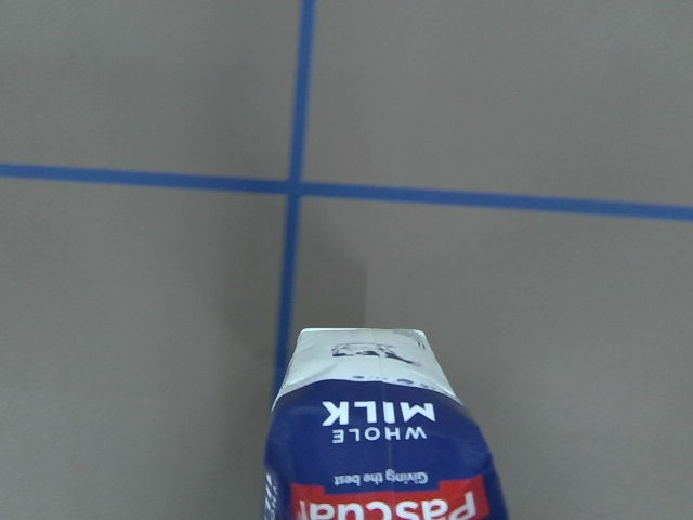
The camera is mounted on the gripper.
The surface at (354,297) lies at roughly 36.3 centimetres from the camera.
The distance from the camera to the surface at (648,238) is 35.1 centimetres.
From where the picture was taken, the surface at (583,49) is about 34.1 centimetres away.
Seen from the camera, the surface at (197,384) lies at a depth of 37.4 centimetres.
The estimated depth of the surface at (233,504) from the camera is 38.1 centimetres.
